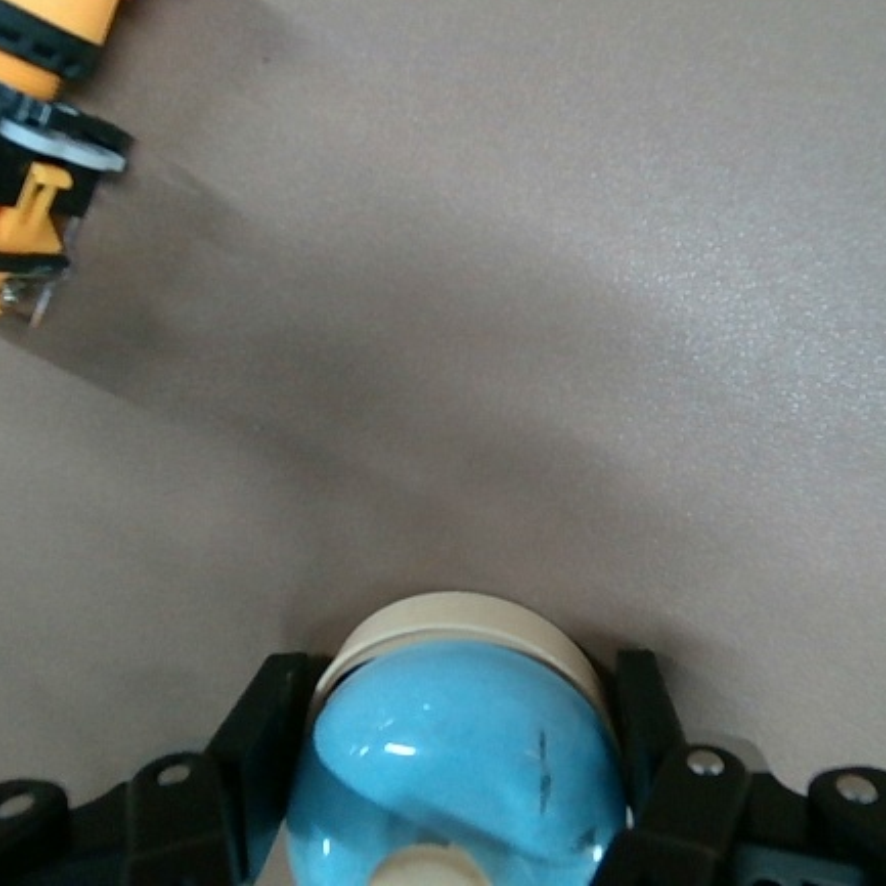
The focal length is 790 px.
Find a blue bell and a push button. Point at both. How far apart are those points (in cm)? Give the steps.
Blue bell: at (463, 760), depth ≈ 12.0 cm
Push button: at (1, 50), depth ≈ 11.9 cm
Offset across the image ≈ 12.9 cm
Depth offset = 12.0 - 11.9 = 0.1 cm
Distance = sqrt(offset across the image^2 + depth offset^2) = sqrt(12.9^2 + 0.1^2) = 12.9 cm
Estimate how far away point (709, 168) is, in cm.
14.1
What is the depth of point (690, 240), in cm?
14.3
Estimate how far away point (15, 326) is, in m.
0.148
